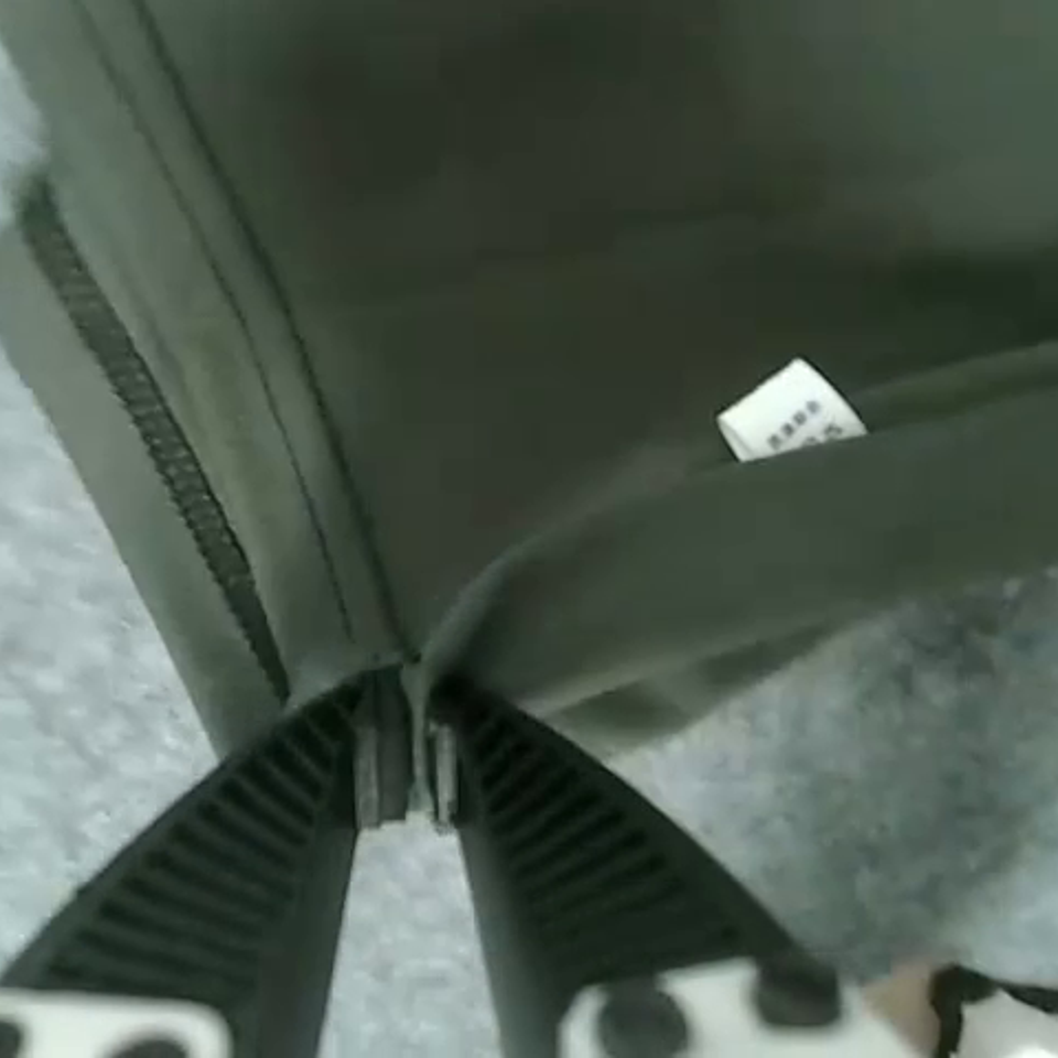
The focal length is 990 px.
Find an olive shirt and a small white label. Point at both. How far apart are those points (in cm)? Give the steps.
Olive shirt: at (607, 331), depth ≈ 15.9 cm
Small white label: at (787, 411), depth ≈ 16.0 cm
Difference across the image ≈ 3.2 cm
Depth difference = 16.0 − 15.9 = 0.1 cm
Straight-line distance = √(difference across the image² + depth difference²) = √(3.2² + 0.1²) = 3.2 cm
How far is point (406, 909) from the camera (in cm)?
21.4
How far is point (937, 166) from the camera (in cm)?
15.3
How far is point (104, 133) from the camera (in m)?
0.155
